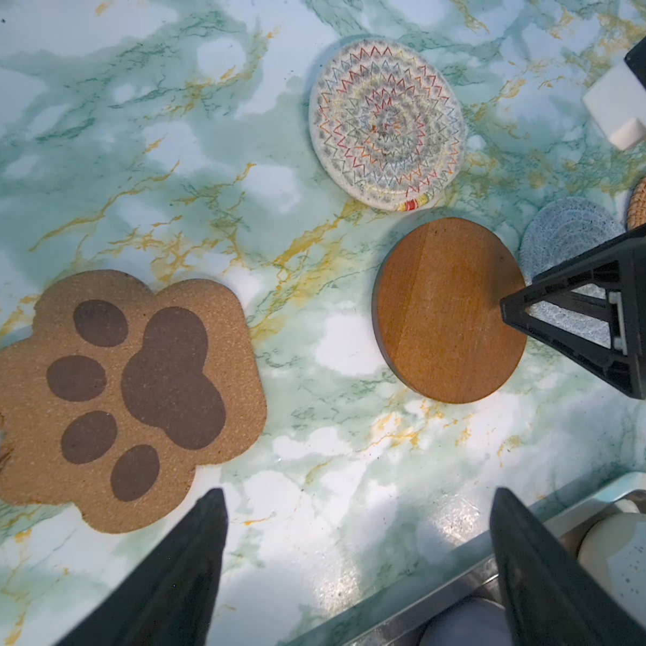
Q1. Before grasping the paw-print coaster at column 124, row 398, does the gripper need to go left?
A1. Yes.

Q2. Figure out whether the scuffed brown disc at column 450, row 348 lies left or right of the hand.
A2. right

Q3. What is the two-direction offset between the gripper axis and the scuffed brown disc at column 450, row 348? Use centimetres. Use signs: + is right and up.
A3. [6.2, -3.7]

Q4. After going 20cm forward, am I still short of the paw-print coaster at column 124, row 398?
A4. No.

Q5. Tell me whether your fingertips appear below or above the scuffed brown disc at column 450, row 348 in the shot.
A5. Below.

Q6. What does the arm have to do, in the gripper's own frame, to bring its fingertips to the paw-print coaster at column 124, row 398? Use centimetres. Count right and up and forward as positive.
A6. [-11.3, -3.3, 7.8]

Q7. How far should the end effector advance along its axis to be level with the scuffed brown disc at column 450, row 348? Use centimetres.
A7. 12.7

